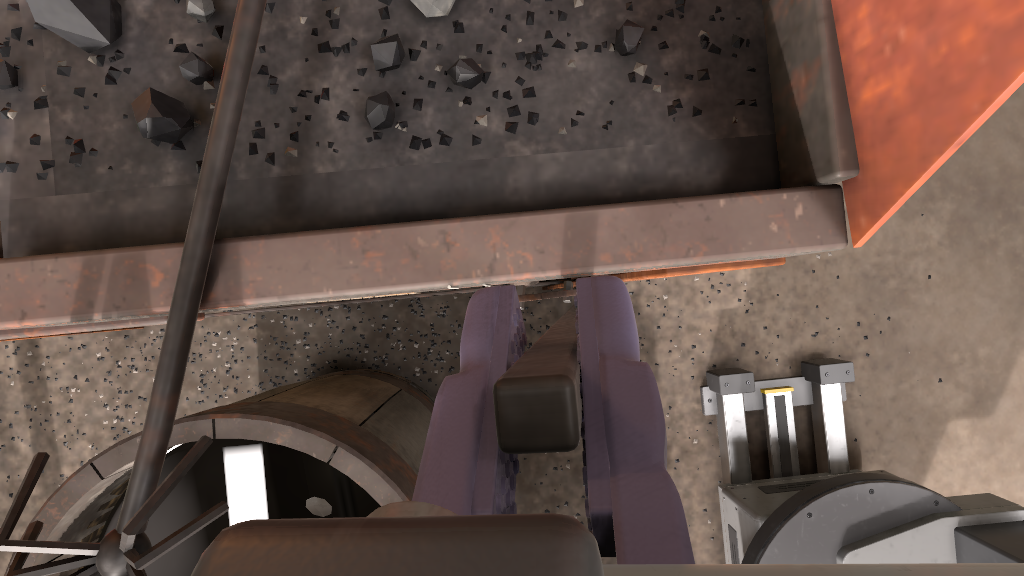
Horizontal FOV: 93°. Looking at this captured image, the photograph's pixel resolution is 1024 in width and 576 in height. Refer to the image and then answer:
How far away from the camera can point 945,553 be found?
74.1cm

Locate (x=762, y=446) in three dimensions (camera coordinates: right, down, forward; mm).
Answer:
(518, 328, 1004)

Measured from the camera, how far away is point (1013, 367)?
3.357 ft

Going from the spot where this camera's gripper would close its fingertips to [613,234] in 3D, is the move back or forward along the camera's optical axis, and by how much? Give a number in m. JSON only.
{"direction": "forward", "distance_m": 0.095}

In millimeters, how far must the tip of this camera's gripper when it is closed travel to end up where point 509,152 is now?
142

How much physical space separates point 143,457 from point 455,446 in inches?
7.18

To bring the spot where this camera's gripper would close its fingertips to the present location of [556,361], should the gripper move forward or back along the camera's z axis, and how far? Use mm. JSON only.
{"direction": "back", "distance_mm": 31}

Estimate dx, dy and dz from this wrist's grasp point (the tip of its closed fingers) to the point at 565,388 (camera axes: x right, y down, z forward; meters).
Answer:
(0.005, 0.010, -0.046)

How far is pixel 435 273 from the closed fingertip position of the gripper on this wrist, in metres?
0.100

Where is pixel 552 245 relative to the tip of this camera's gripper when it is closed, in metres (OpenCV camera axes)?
(0.015, -0.024, 0.094)

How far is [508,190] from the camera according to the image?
24.1 centimetres

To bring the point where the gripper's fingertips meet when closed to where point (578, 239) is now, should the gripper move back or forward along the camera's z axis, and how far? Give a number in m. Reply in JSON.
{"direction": "forward", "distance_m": 0.094}

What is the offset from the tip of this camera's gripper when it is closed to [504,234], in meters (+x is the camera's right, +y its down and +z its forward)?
(-0.006, -0.028, 0.093)

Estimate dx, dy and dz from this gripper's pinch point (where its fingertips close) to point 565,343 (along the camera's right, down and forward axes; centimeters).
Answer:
(1.0, 0.8, -0.3)

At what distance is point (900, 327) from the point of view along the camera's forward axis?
3.336 ft

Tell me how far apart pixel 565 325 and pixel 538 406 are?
101mm

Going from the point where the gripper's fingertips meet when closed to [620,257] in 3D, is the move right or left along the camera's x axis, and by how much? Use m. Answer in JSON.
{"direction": "right", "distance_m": 0.045}

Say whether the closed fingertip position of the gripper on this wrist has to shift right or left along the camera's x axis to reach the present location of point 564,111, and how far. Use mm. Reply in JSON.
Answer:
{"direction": "right", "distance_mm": 23}

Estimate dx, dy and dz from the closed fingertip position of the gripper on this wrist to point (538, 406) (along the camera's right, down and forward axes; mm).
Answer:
(1, 13, -45)
